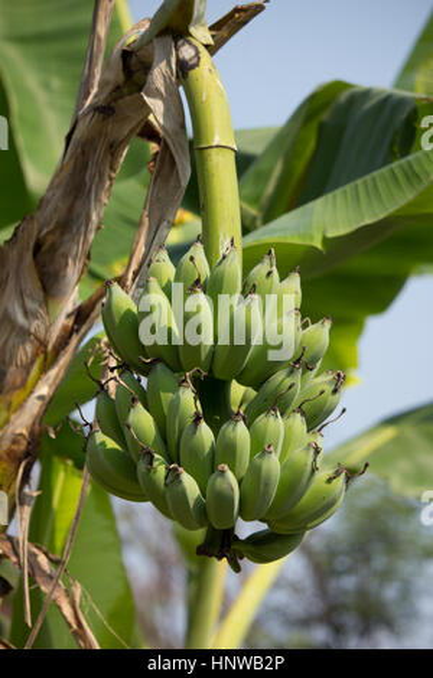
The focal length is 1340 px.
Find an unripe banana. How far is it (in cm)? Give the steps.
Location: (224, 280)
Edges: (215, 339), (233, 243)
Apparent size = √((233 − 215)² + (339 − 243)²) = 98 px
Physical size ≈ 11.1 cm
Depth = focal length × physical size ÷ apparent size = 1340 × 11.1 ÷ 98 = 151.8 cm
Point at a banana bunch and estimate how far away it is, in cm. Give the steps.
Location: (220, 404)
Edges: (185, 254), (260, 560)
Apparent size = √((260 − 185)² + (560 − 254)²) = 315 px
Physical size ≈ 35.6 cm
Depth = focal length × physical size ÷ apparent size = 1340 × 35.6 ÷ 315 = 151.4 cm
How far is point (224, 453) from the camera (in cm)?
144.9
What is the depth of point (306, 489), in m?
1.487
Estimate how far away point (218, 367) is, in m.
1.516
